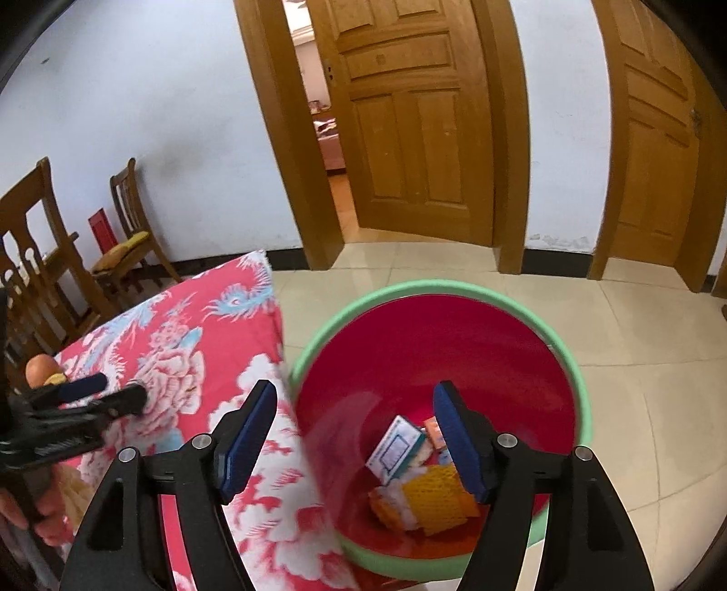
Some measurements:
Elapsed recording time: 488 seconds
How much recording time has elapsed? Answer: 488 seconds
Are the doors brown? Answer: Yes
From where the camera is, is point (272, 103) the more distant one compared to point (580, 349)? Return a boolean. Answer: true
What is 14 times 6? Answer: 14 times 6 is 84.
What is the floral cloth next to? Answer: The floral cloth is next to a large round basin with a green rim.
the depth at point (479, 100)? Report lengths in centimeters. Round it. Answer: The camera is 80 cm from point (479, 100).
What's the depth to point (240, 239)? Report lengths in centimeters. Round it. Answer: It's roughly 138 cm from the lens.
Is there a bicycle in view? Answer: No, there is no bicycle in view.
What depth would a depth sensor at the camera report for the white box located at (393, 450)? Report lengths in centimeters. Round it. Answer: Maybe 33 cm.
